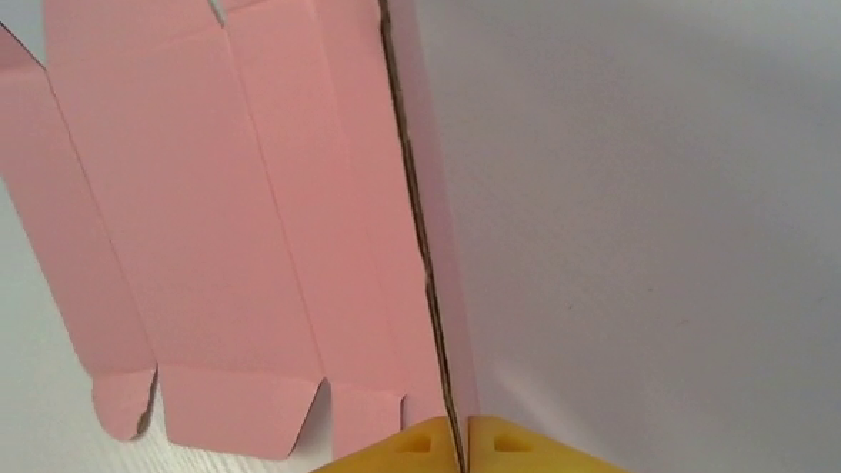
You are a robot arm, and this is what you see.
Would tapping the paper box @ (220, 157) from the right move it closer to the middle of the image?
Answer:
no
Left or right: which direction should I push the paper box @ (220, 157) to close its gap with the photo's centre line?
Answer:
right
